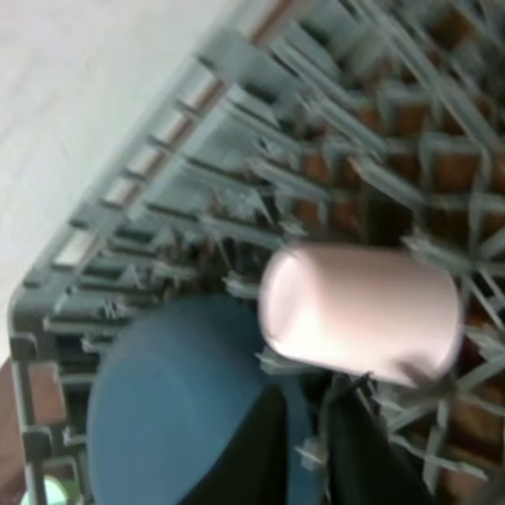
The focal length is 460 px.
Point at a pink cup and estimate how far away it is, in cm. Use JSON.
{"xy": [359, 314], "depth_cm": 20.4}
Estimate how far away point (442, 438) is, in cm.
26.7
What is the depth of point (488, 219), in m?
0.268
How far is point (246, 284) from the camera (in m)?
0.280
